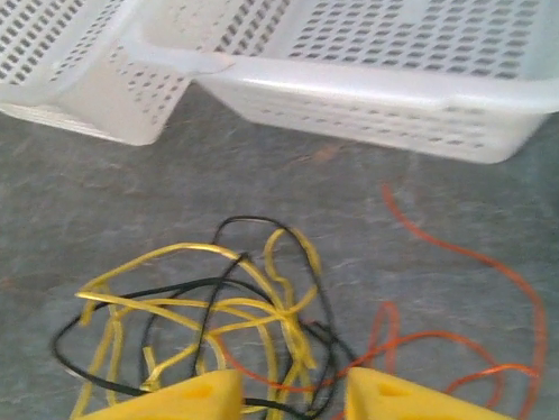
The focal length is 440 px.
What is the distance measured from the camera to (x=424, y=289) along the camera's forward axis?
0.242 meters

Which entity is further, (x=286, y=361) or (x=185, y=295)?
(x=185, y=295)

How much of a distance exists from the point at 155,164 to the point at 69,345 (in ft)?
0.485

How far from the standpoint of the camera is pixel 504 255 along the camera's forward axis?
237 millimetres

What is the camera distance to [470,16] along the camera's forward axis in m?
0.315

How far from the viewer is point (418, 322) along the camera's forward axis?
0.771 feet

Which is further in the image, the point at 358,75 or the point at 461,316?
the point at 461,316

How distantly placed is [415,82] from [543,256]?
0.127m

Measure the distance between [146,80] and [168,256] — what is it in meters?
0.124

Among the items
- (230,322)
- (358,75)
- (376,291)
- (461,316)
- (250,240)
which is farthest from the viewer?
(250,240)

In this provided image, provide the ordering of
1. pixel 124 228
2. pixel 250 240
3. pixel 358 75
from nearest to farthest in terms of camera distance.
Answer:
pixel 358 75
pixel 250 240
pixel 124 228

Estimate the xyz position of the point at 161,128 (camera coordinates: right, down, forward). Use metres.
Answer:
(-0.095, -0.065, 0.357)

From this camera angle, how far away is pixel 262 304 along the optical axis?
26.4cm

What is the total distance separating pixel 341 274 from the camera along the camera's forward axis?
26.2 cm

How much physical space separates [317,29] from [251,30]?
0.057 m

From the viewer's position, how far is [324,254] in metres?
0.272

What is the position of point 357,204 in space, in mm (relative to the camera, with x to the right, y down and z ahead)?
(50, -3, 281)

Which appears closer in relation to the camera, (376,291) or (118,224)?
(376,291)

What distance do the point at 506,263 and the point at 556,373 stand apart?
59mm

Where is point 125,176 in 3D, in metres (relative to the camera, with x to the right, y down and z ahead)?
(-0.126, -0.027, 0.362)

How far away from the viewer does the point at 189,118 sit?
0.370 meters

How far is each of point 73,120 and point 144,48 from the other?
0.104 meters

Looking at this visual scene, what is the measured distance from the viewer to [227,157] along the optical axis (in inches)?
13.21
